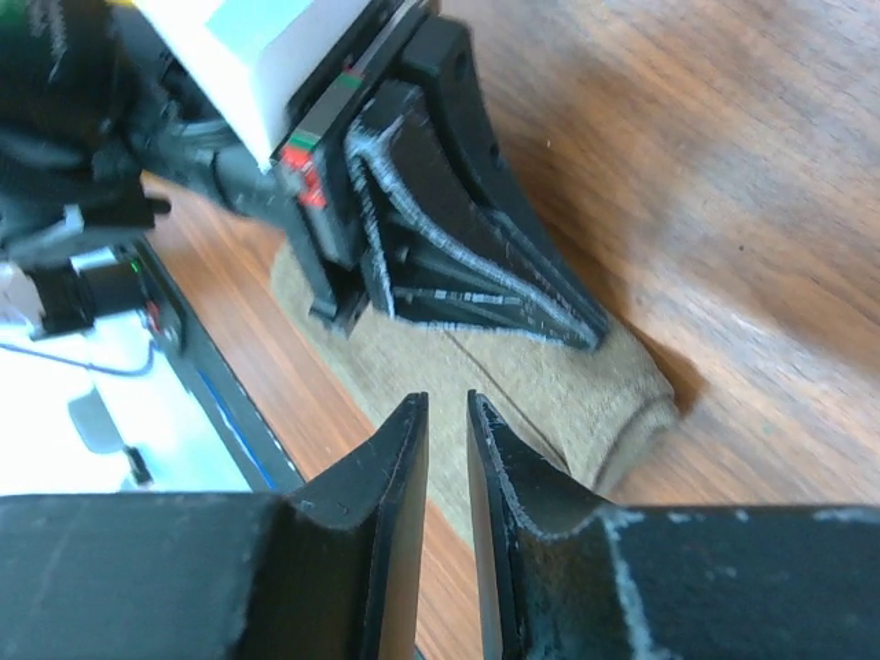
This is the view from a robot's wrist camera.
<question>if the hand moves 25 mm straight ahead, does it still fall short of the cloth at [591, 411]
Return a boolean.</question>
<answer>true</answer>
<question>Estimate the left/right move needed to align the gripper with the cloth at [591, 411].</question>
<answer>60 mm to the right, roughly.</answer>
